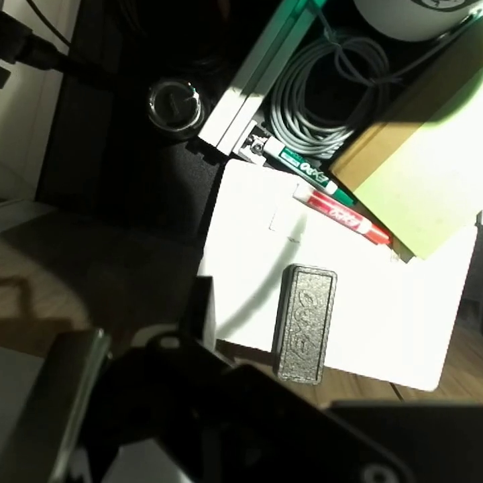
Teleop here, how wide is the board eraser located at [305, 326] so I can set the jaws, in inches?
2.4 in
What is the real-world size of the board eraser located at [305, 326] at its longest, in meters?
0.133 m
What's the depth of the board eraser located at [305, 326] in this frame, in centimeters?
55.3 cm
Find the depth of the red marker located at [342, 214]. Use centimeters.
56.0 cm
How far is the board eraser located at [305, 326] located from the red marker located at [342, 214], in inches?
5.3 in
